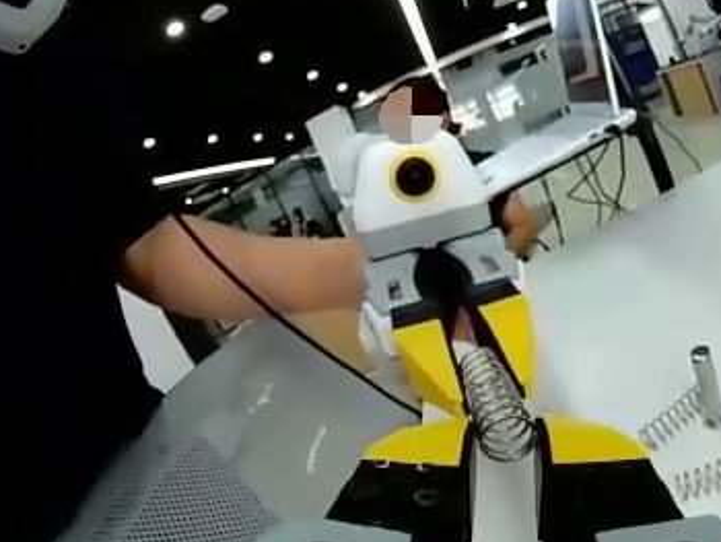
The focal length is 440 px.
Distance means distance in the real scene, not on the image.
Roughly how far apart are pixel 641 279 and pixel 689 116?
4.939m

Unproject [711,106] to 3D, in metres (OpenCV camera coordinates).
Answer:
(3.658, -1.767, 3.300)

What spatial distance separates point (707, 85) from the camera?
325.0 cm

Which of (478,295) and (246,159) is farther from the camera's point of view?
(246,159)

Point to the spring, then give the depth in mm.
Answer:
[493, 402], 122 mm

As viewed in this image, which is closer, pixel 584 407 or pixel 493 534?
pixel 493 534

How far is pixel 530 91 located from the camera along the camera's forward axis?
4591 millimetres

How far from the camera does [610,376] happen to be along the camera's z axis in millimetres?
292

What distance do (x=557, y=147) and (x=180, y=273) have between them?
49.2 cm

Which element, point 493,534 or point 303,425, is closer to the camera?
point 493,534

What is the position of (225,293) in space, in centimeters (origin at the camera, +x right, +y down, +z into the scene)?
(-12.7, 2.2, 39.4)

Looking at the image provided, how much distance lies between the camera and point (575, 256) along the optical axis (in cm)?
54.2

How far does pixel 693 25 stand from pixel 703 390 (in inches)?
223.83

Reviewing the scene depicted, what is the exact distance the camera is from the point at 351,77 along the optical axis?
5055mm

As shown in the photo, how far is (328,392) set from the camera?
0.372m

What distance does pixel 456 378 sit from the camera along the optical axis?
5.75 inches

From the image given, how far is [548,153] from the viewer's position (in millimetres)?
527

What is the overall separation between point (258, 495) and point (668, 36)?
599.8 centimetres
